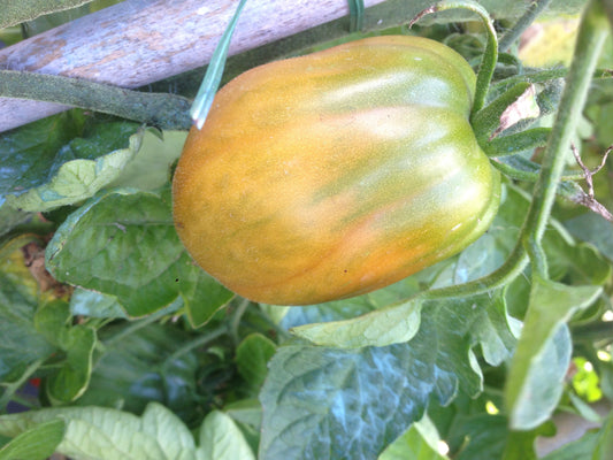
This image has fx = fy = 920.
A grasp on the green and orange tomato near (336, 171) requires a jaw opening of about 7.8 cm.
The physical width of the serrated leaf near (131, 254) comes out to 3.5 cm.
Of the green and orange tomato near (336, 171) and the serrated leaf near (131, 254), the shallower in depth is the green and orange tomato.
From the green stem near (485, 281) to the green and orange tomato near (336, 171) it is 4.8 cm.
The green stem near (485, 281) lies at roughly 23.2 cm from the camera.
